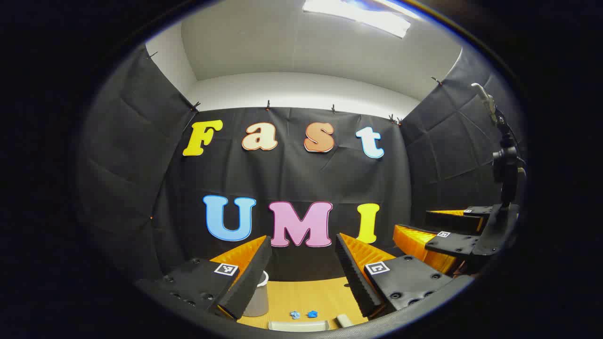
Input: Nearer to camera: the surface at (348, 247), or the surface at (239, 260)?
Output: the surface at (239, 260)
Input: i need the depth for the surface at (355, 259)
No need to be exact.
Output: approximately 8 cm
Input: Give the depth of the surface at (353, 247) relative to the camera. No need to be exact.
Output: approximately 10 cm
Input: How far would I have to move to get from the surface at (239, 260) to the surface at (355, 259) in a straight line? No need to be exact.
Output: approximately 8 cm
